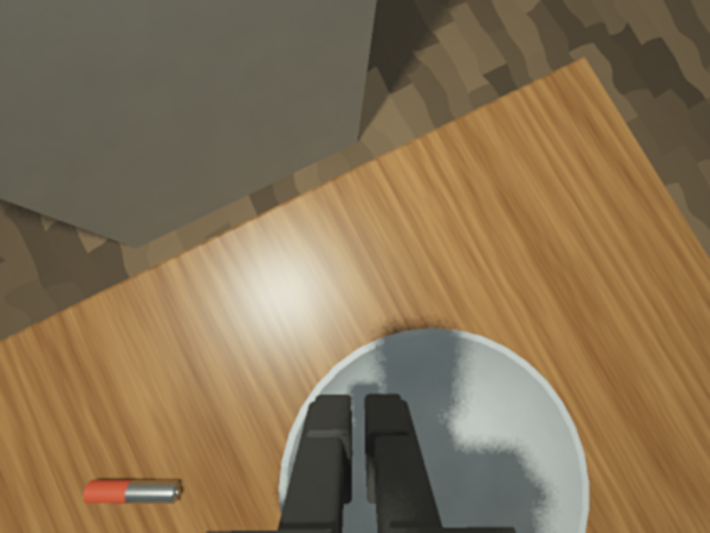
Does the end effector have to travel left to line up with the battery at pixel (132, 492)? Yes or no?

yes

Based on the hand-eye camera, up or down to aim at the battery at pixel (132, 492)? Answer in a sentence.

In the camera picture, the vertical way to aim at the battery at pixel (132, 492) is down.

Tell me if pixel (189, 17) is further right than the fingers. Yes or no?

no

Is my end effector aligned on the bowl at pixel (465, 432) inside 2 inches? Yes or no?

no

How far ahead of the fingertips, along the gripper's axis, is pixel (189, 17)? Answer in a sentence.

The axial distance from the jaws to pixel (189, 17) is 12.3 inches.

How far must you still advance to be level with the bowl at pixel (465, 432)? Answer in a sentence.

In the gripper's forward direction, the gap from the tips to the bowl at pixel (465, 432) measures 3.8 inches.

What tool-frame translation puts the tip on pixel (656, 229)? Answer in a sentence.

Measured from the fingertips in the gripper frame, pixel (656, 229) lies 7.2 inches right, 2.1 inches up and 5.3 inches forward.

